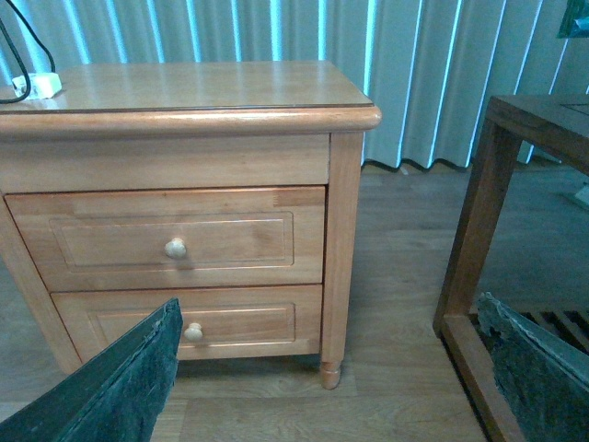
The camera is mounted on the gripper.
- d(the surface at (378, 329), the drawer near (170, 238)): 48.6 centimetres
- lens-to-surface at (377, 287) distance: 86.5 centimetres
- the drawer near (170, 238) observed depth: 46.0 centimetres
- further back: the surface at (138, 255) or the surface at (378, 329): The surface at (378, 329)
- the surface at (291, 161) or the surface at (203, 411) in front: The surface at (291, 161)
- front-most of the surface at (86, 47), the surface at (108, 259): The surface at (108, 259)
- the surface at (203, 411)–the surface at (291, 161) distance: 45.8 centimetres
